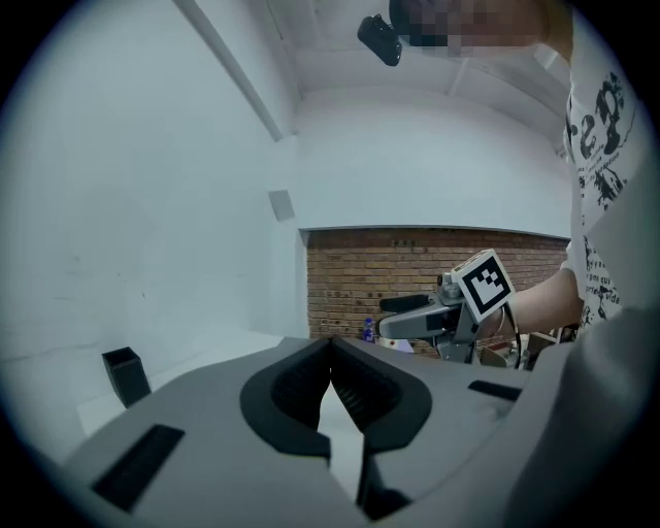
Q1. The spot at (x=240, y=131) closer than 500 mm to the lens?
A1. No

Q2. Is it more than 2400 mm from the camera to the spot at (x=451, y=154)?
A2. No

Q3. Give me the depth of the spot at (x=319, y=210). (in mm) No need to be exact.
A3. Estimated at 1243 mm.

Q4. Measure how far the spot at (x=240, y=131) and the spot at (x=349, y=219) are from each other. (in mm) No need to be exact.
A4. That's roughly 960 mm.

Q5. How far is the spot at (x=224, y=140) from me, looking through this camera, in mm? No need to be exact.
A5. 574 mm.

